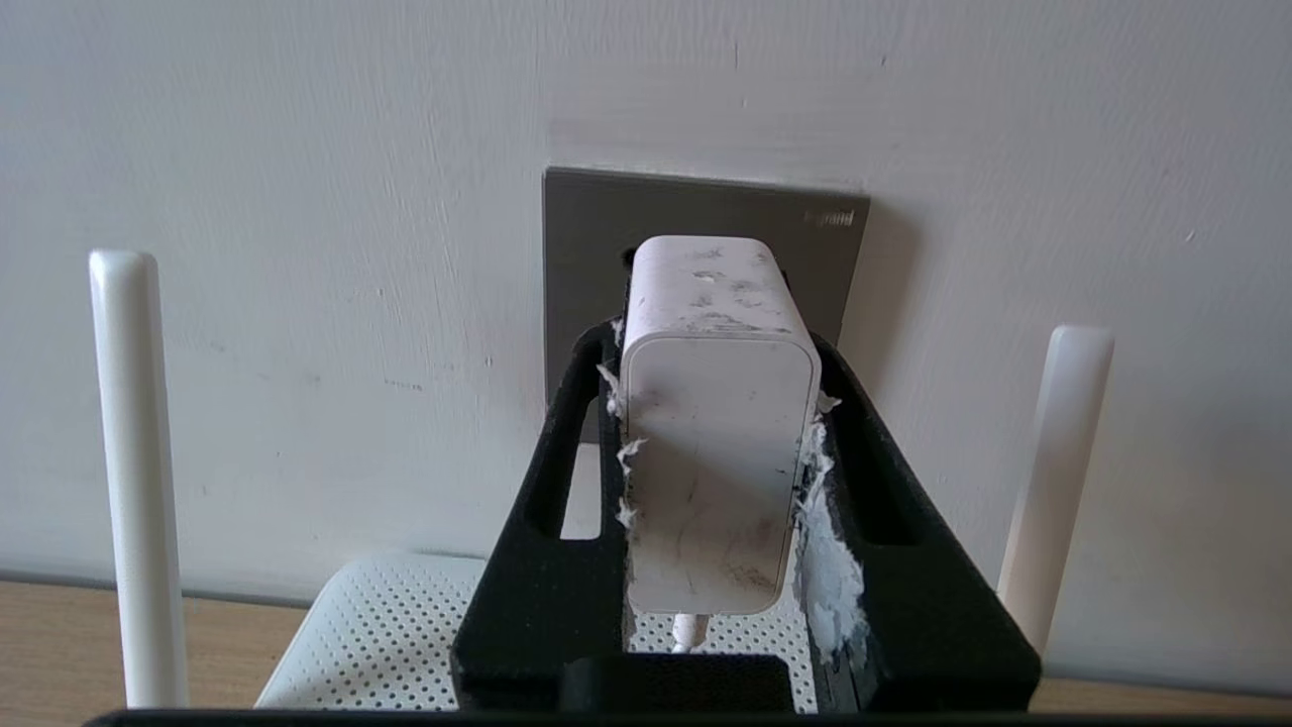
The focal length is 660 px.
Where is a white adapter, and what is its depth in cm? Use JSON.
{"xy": [715, 574], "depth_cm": 11.3}
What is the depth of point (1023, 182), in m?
0.174
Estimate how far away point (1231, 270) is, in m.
0.184
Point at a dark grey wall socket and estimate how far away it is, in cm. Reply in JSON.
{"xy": [608, 208], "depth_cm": 17.7}
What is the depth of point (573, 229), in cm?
18.1
